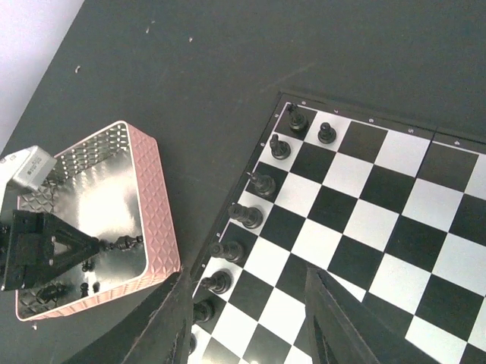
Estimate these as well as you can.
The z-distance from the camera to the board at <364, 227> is 23.1 cm.
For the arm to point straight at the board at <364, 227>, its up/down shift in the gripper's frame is 6.1 cm down.
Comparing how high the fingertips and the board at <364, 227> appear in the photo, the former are lower.
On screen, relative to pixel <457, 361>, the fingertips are higher.
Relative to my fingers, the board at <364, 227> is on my right.
